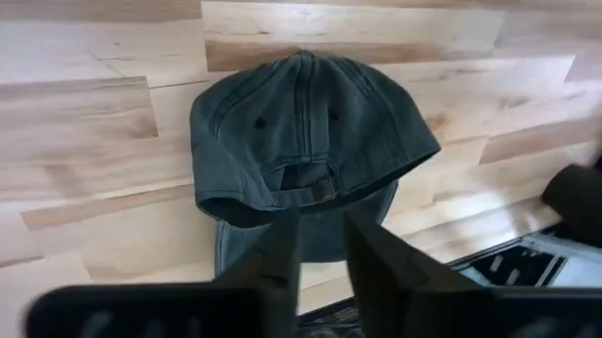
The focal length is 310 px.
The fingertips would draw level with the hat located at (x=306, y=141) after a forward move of 0.16 m.
